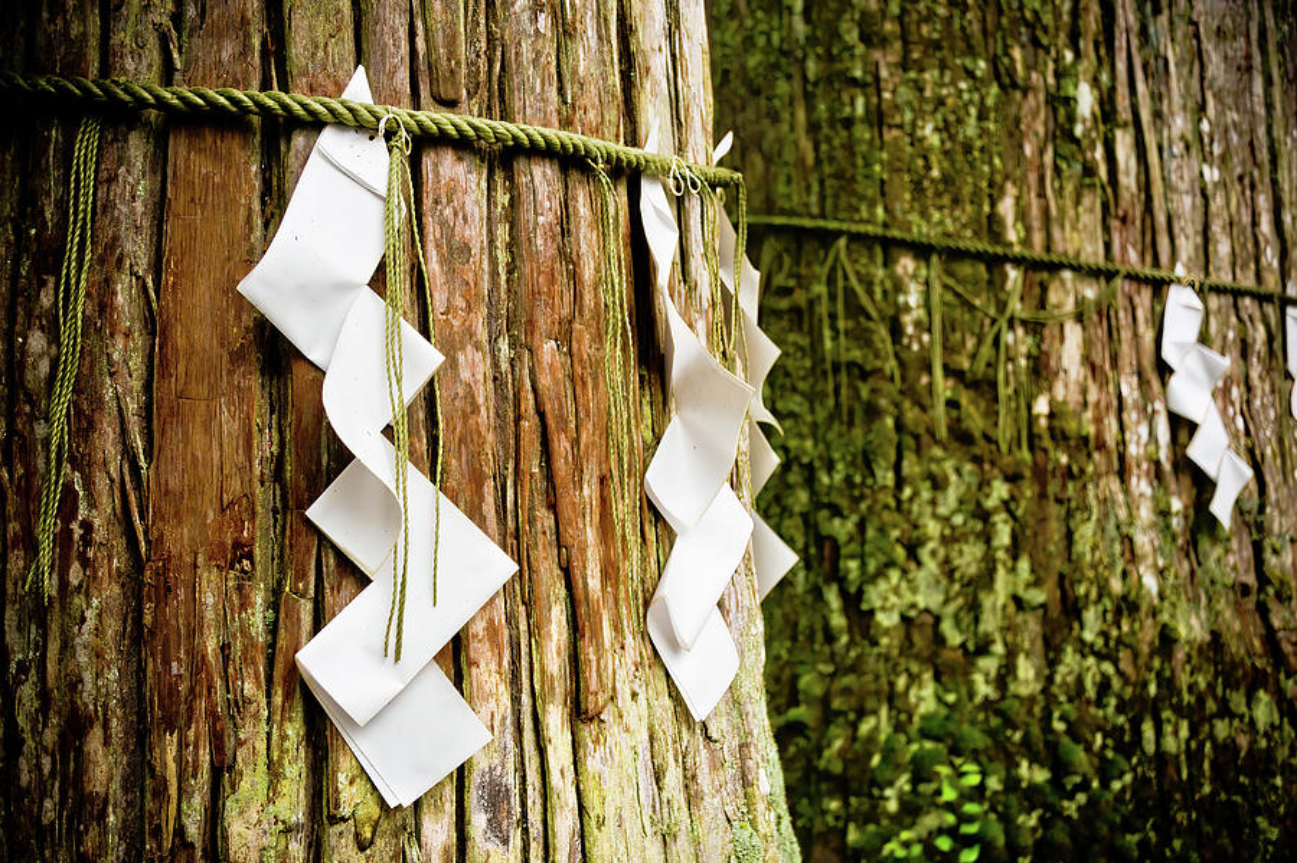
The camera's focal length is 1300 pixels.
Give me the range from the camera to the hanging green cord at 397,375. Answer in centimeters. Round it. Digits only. 82
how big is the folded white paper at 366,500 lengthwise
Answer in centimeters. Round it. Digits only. 46
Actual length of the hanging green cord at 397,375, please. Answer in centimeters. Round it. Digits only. 33
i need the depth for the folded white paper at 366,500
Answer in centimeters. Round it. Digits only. 82
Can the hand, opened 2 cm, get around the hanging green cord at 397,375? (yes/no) yes
